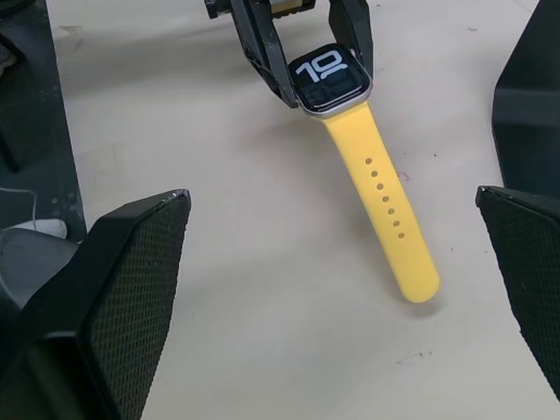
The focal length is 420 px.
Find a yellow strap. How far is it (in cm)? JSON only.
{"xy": [354, 132], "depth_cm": 19.7}
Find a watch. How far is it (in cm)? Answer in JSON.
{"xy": [332, 84], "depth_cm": 19.9}
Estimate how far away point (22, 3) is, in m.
0.302
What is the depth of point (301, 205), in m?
0.258
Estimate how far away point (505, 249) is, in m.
0.091
